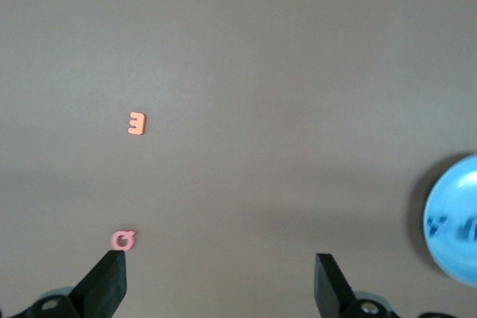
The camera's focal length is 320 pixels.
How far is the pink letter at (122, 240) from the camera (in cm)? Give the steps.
Physical span ~ 3.7 cm
Opposite edges: (110, 240), (135, 240)
Span in the image = 135 - 110 = 25 px
Distance from the camera = focal length * physical span / span in the image = 320 * 3.7 / 25 = 47.4 cm
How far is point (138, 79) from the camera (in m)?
0.48
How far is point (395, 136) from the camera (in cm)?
48.7
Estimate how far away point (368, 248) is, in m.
0.50
